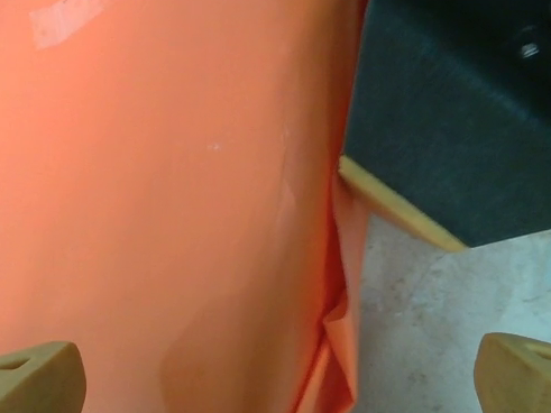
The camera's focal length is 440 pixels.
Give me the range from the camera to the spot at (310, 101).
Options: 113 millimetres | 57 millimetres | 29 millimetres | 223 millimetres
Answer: 113 millimetres
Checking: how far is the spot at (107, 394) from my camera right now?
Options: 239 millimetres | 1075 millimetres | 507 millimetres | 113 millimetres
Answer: 113 millimetres
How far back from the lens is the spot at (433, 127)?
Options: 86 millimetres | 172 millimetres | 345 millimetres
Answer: 86 millimetres
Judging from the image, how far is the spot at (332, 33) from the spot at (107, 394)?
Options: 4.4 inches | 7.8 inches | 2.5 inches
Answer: 4.4 inches
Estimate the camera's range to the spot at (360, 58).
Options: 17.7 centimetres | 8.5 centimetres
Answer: 8.5 centimetres
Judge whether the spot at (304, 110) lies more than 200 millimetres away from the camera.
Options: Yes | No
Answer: No
